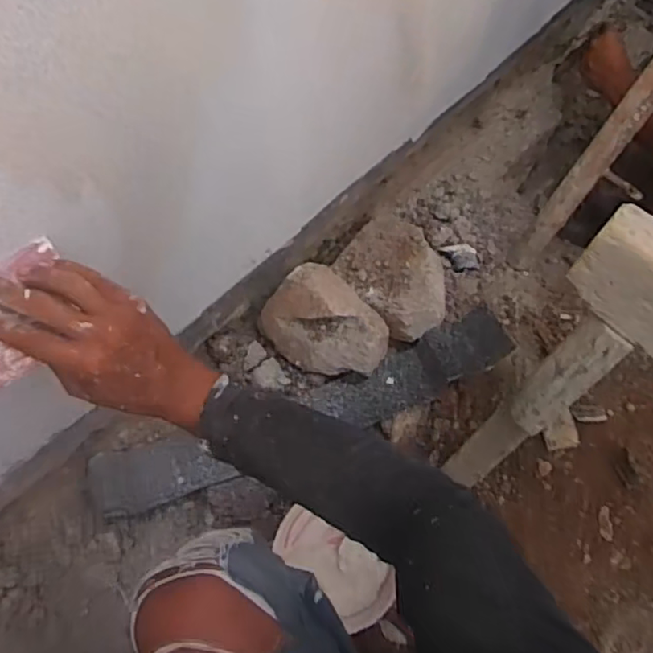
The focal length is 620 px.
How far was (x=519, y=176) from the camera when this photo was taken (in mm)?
1286

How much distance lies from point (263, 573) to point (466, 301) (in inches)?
24.01

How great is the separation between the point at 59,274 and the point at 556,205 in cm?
77.1

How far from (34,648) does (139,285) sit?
57.4cm

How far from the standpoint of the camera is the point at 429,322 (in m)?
0.898

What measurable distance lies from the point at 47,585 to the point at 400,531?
2.181ft

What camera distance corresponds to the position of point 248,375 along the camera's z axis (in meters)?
0.953

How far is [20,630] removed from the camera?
86.4cm

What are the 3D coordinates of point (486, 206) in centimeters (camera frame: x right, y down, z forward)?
(29.8, -22.4, 115.7)

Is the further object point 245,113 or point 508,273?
point 508,273

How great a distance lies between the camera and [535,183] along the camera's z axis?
1.440m

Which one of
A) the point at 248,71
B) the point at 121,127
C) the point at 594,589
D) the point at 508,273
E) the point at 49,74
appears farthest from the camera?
the point at 508,273

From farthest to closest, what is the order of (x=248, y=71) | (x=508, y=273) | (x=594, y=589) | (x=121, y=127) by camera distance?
1. (x=508, y=273)
2. (x=594, y=589)
3. (x=248, y=71)
4. (x=121, y=127)

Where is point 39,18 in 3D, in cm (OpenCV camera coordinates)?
(-17.2, -18.5, 37.4)

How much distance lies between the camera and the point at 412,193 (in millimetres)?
1120

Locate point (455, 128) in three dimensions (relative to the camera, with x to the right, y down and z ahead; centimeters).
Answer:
(22.9, -35.2, 110.5)

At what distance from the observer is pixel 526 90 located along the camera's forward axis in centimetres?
116.0

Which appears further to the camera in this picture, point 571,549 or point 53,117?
point 571,549

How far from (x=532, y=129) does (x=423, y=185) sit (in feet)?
0.926

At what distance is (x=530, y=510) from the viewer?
2.847 feet

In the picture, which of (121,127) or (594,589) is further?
(594,589)

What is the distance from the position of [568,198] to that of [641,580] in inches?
21.48

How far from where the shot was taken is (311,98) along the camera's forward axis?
0.676 m
